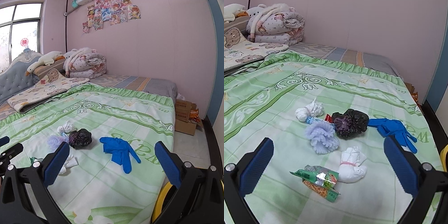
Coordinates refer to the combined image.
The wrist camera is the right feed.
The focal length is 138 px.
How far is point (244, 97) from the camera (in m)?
0.42
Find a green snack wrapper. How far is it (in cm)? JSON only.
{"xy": [319, 179], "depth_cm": 16.9}
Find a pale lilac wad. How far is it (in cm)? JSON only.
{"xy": [321, 136], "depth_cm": 25.5}
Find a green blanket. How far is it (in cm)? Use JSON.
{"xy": [238, 104], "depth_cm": 37.4}
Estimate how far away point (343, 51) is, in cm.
143.0
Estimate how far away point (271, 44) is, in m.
1.13
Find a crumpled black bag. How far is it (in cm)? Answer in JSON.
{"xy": [350, 122], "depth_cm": 30.8}
